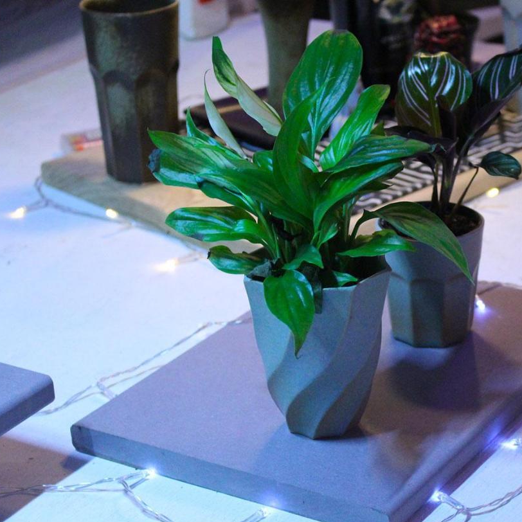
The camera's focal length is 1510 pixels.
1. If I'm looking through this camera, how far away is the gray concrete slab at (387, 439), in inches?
around 35.1 in
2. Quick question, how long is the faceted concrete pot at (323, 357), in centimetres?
around 10.7 cm
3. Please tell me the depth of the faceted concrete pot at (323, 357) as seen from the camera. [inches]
around 33.4 in
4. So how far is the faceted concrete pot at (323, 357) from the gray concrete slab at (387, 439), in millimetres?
around 76 mm
